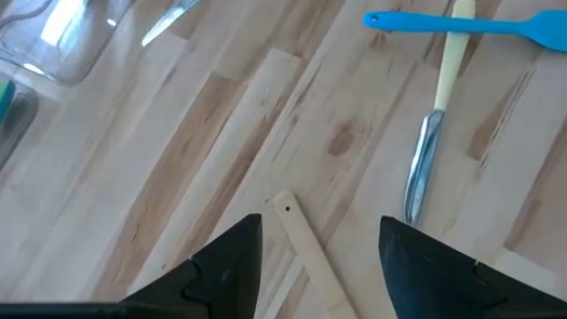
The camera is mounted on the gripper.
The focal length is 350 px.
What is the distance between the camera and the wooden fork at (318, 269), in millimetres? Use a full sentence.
The distance between the lens and the wooden fork at (318, 269) is 299 millimetres.
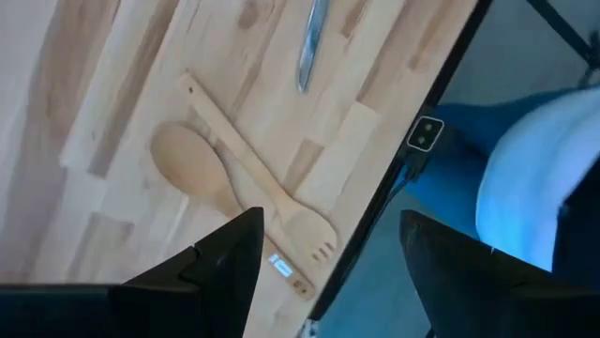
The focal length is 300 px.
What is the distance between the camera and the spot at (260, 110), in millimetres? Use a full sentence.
The distance between the lens and the spot at (260, 110) is 350 millimetres.
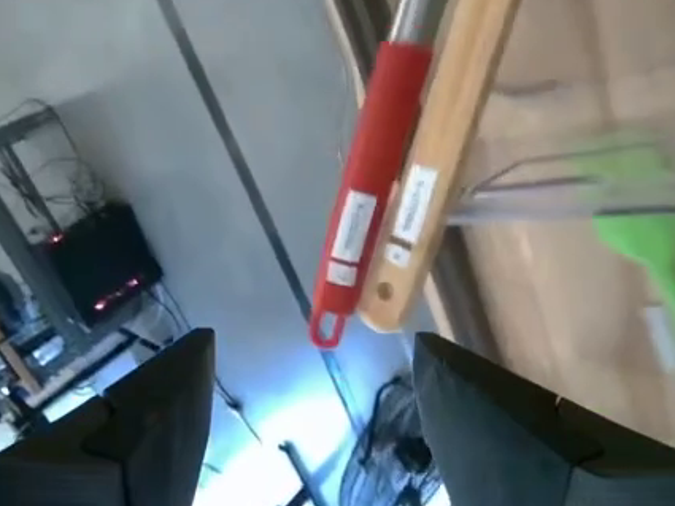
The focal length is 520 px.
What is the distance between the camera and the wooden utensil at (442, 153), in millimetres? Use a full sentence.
The distance between the lens and the wooden utensil at (442, 153) is 199 millimetres.
